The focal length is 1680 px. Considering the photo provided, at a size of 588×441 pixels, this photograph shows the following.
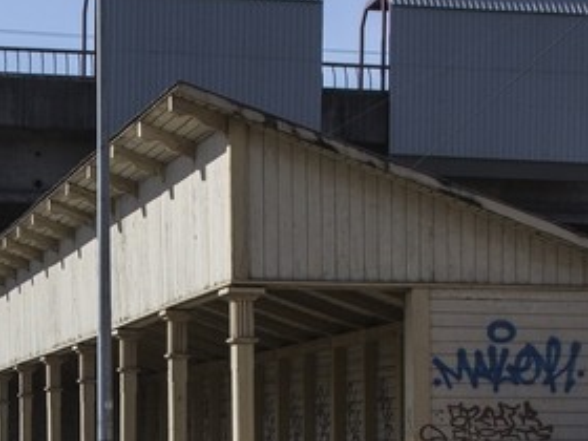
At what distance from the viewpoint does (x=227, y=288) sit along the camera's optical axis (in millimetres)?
14710

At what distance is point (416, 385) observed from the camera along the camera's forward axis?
15.2 meters

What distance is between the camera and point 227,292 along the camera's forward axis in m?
14.8

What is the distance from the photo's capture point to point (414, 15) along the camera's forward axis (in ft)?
117

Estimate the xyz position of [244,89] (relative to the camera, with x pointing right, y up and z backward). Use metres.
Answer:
(-1.02, 2.68, -34.76)

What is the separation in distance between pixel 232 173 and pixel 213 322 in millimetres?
6376

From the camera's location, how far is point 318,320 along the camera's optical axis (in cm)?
1967

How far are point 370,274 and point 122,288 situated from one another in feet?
14.1

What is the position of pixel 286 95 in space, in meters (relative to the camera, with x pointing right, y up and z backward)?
(-0.16, 2.57, -35.07)

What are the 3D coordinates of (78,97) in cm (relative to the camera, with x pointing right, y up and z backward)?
(-449, 258, -3514)

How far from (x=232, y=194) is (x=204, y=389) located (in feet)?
41.1

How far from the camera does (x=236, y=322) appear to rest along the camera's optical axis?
14856 millimetres

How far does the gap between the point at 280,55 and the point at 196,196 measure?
19761 millimetres

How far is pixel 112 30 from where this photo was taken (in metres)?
35.3

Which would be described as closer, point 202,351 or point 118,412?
point 118,412

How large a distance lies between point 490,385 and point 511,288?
0.91 meters

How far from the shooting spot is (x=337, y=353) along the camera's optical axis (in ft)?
66.5

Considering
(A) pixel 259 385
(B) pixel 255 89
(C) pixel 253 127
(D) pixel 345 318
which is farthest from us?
(B) pixel 255 89

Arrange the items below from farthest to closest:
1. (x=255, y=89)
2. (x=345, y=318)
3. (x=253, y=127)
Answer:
(x=255, y=89), (x=345, y=318), (x=253, y=127)

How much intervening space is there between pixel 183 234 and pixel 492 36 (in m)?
20.8

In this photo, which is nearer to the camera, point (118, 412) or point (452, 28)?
point (118, 412)

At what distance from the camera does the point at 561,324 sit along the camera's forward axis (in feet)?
51.7

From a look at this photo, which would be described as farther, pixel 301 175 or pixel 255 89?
pixel 255 89
